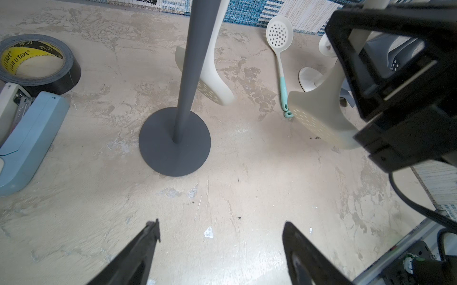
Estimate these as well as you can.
The left/right displacement of the tape roll near (67, 74) relative to the tool tip is 261 millimetres left.
The gap between the jaw tips and the blue stapler near (35, 134) is about 294 millimetres.
To point straight at the tape roll near (67, 74), the robot's hand shifts in its camera picture up.
Relative to the camera, the tape roll near (67, 74) sits at a depth of 272 millimetres.
